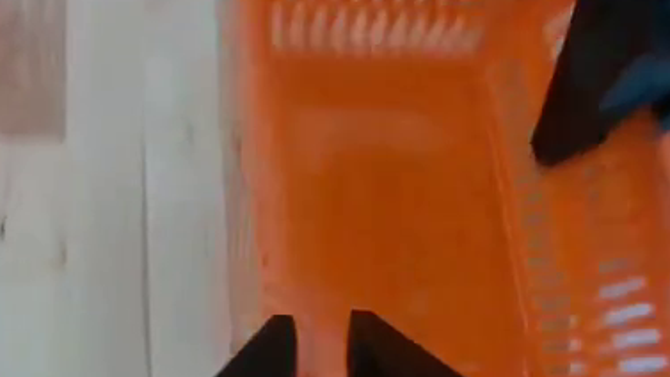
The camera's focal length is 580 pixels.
Along the viewing direction, how far away is the surface at [25, 237]?
Answer: Roughly 29 centimeters from the viewpoint.
How far are the surface at [25, 237] and the surface at [130, 294] from each other?
Answer: About 6 centimeters.
What is the depth value of the surface at [59, 89]?
Answer: Close to 32 centimeters.
Give me the range from the camera to the surface at [48, 25].
Answer: Approximately 32 centimeters.
Tell me the distance between the camera and the surface at [84, 137].
Answer: It's roughly 31 centimeters from the lens.
If I'm looking through this camera, how far away is the surface at [29, 296]?
Answer: I'd estimate 28 centimeters.
depth of the surface at [130, 294]
Answer: That's 30 centimeters.
Work out how far the surface at [25, 29] is from the camera's viewpoint.
Answer: Its depth is about 32 centimeters.
